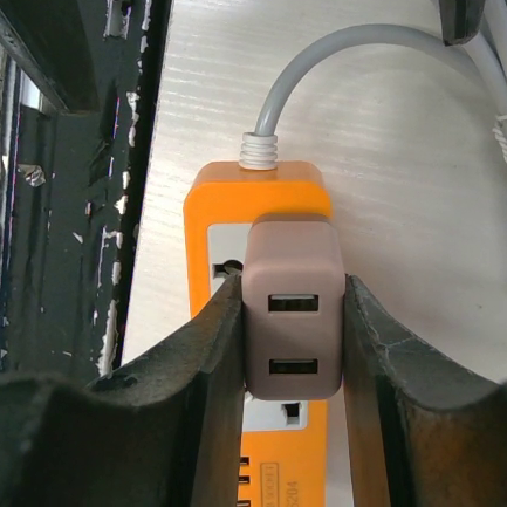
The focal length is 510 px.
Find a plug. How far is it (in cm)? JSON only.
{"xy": [293, 283], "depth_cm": 12.4}
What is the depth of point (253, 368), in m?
0.129
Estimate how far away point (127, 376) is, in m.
0.076
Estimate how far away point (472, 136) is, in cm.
21.1
